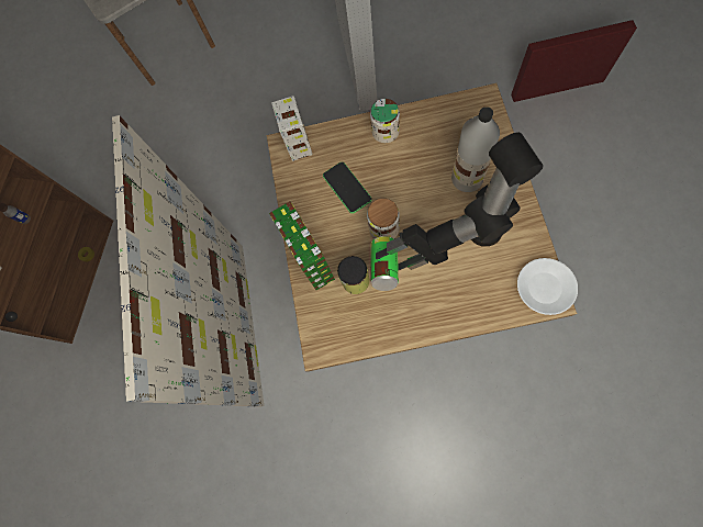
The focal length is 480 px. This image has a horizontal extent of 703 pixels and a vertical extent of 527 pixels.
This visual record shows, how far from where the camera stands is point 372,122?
52.73 inches

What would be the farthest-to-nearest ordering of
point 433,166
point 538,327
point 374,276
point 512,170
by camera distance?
point 538,327 > point 433,166 > point 374,276 > point 512,170

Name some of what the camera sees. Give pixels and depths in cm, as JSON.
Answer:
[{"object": "box", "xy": [302, 245], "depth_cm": 112.3}, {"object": "jar", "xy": [383, 219], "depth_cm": 121.5}, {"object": "can", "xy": [354, 275], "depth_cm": 119.2}, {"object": "bottle", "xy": [475, 150], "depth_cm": 113.8}]

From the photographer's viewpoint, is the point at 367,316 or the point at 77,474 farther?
the point at 77,474

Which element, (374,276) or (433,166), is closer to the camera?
(374,276)

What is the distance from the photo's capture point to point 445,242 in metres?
1.053

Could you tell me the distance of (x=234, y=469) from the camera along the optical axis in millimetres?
1982

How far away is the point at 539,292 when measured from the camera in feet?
4.074

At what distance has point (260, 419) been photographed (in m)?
2.030

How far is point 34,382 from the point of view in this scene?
7.120ft

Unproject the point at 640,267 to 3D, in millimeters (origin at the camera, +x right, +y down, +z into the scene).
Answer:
(1234, 16, 2066)

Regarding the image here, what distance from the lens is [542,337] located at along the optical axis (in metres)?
2.020

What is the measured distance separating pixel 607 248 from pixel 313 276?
59.64 inches

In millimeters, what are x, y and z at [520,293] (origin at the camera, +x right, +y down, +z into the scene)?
(426, 76, 1225)

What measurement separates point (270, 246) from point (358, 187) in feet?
3.205

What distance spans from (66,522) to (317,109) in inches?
84.41

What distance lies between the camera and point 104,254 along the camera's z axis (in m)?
2.325

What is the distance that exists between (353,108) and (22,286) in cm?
170.3
